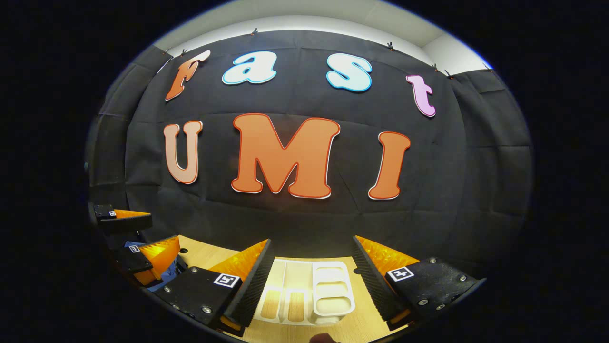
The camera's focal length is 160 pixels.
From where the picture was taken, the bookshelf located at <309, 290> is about 39.3 cm away.
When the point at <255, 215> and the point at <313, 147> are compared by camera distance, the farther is the point at <255, 215>.
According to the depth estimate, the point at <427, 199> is 54.4 cm from the camera.
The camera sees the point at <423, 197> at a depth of 54.2 cm.
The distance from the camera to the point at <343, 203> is 54.7 cm.
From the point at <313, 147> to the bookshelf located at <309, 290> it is 56.7 cm.
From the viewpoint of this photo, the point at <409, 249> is 61.4 cm away.
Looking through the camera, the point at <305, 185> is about 52.6 cm away.
